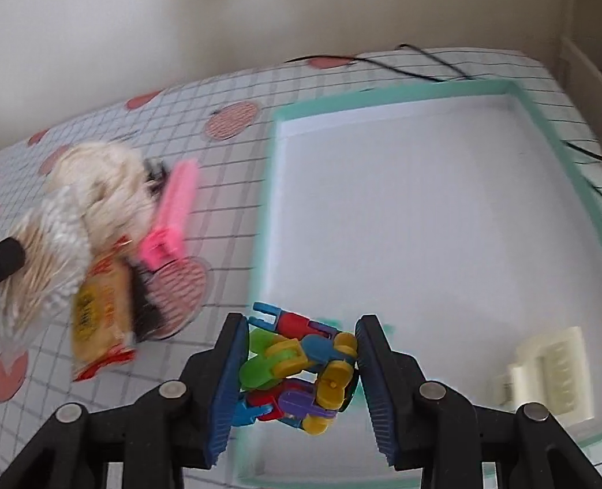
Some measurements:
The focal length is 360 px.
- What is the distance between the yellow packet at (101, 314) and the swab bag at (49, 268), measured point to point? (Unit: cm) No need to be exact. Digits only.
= 5
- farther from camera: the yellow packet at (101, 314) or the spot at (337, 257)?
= spot at (337, 257)
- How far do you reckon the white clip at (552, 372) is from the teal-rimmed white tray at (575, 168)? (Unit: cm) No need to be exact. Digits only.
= 15
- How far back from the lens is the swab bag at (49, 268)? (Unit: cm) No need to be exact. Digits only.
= 16
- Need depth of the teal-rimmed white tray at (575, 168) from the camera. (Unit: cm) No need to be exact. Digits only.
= 19
